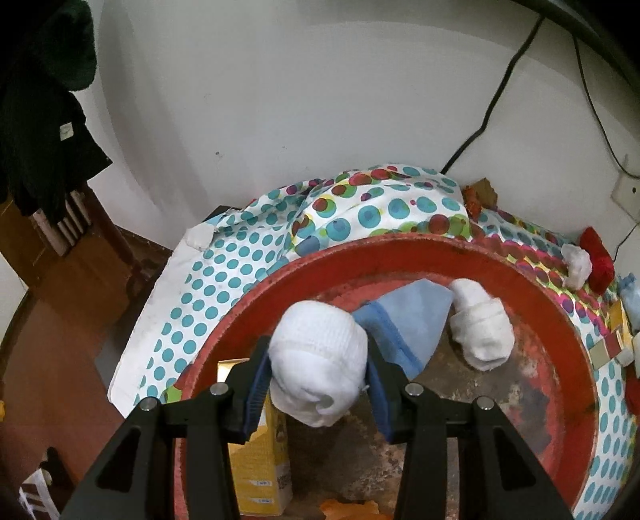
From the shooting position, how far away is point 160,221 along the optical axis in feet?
2.776

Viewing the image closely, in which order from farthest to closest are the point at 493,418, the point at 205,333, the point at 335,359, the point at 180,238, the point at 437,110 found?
1. the point at 180,238
2. the point at 205,333
3. the point at 437,110
4. the point at 335,359
5. the point at 493,418

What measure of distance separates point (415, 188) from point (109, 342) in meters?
0.575

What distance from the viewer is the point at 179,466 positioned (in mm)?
92

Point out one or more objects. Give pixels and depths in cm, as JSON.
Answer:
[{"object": "blue cloth", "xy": [404, 320], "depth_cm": 14.5}, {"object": "yellow box", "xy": [260, 476], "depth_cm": 8.6}, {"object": "rolled white sock", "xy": [317, 366], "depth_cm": 8.5}, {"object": "red basin", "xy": [440, 249], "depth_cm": 19.6}]

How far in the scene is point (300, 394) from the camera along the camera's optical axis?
0.282ft

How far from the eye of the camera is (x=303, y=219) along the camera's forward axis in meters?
0.285

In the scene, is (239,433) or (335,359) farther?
(335,359)

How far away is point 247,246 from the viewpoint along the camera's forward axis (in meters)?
0.460

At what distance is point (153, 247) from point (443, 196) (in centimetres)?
127.4

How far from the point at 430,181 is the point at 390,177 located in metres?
0.053

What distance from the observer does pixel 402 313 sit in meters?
0.148

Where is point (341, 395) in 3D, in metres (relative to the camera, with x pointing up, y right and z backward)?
(-0.044, 0.010, -0.085)

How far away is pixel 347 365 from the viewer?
89 millimetres

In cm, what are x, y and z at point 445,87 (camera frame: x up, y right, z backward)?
(23.3, 16.0, -20.6)

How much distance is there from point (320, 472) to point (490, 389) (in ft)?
0.459

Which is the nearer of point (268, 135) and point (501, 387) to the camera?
point (501, 387)

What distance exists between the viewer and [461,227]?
0.234 metres
